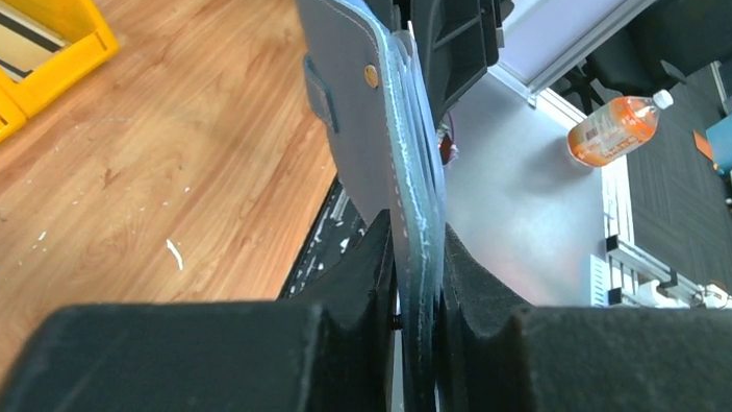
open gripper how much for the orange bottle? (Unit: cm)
10.1 centimeters
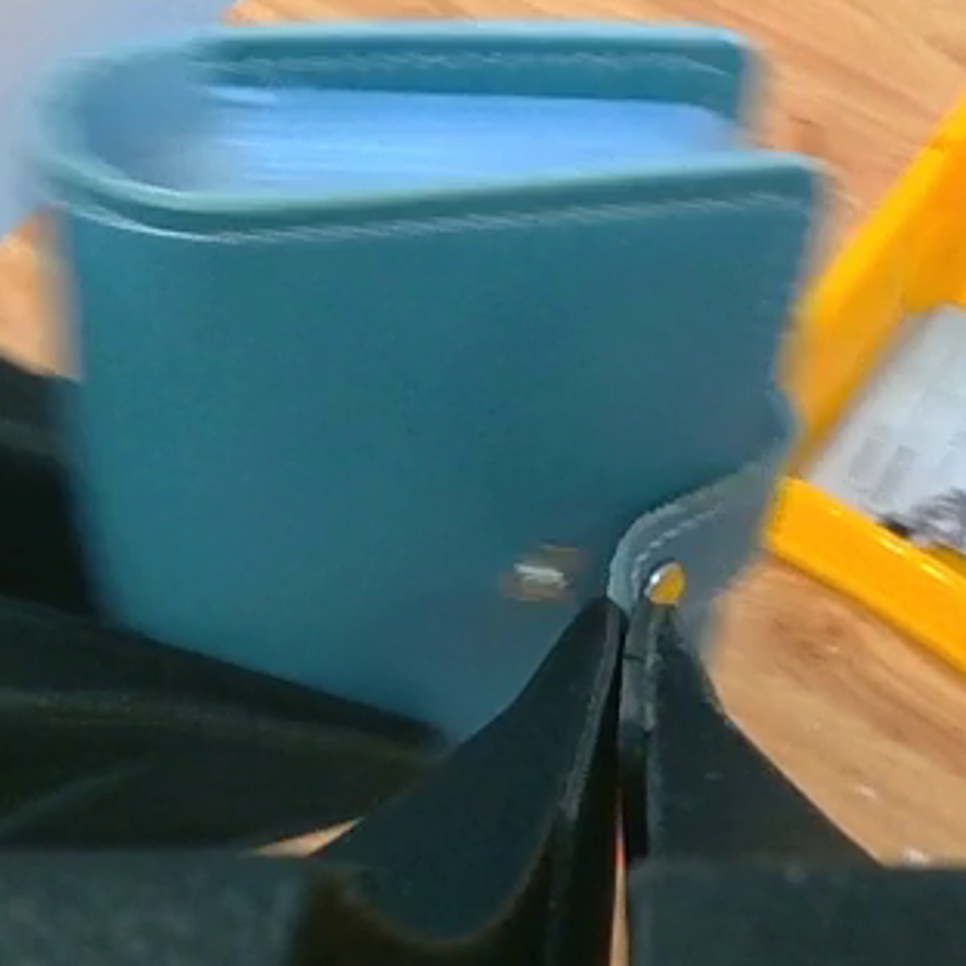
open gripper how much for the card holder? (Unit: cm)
6.8 centimeters
